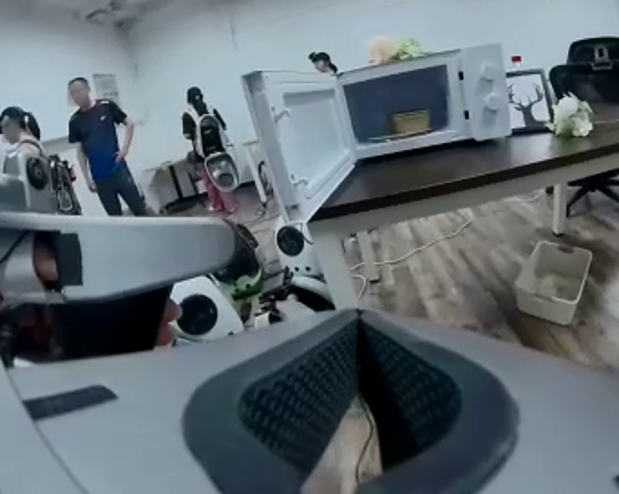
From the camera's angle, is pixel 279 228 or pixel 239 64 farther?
pixel 239 64

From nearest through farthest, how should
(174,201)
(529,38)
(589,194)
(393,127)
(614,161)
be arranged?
1. (614,161)
2. (393,127)
3. (589,194)
4. (529,38)
5. (174,201)

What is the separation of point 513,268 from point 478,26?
3534 mm

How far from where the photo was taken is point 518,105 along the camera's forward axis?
55.4cm

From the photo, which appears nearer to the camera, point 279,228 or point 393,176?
point 393,176

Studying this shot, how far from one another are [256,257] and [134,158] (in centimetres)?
384.2

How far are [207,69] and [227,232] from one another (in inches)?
170.65

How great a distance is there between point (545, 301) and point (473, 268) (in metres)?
0.467

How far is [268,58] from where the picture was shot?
125.75 inches

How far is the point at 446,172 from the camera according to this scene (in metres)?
0.487

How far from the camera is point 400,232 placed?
5.900ft

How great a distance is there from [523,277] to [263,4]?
4.182 meters

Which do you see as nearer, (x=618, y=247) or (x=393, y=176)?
(x=393, y=176)

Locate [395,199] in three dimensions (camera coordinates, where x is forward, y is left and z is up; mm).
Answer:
(481, -157, 84)

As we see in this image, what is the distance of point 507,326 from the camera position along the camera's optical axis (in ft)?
3.016

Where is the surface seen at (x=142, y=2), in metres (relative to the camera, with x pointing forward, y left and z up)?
(2.933, 2.802, 3.433)

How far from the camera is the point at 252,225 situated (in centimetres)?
286.8

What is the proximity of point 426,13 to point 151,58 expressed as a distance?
4130 millimetres

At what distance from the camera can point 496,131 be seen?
0.533 m

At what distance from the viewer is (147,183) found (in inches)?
165.05

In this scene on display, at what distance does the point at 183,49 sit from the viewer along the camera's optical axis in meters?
3.282

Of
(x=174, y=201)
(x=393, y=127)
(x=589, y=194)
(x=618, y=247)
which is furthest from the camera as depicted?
(x=174, y=201)

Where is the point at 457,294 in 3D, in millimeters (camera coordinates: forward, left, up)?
(1174, -669, -245)
